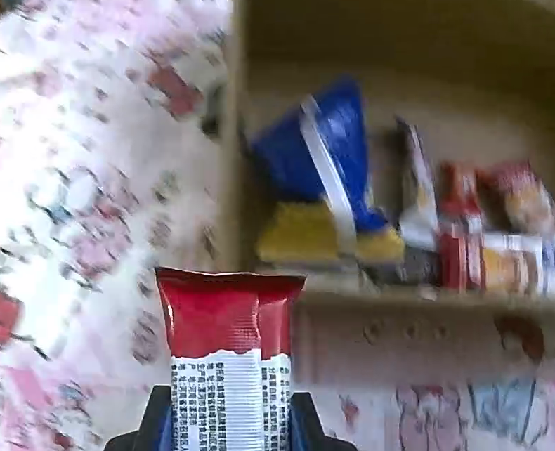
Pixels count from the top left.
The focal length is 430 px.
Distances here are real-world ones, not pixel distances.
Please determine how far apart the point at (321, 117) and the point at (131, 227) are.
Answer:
13.8 cm
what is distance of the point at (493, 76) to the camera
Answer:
29.5 cm
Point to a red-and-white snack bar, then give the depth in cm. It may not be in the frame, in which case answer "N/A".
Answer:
(231, 449), 9.7 cm
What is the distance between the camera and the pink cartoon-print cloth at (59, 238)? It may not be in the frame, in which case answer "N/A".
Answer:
26.1 cm
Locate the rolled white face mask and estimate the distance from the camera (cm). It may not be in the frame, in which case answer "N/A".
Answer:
N/A
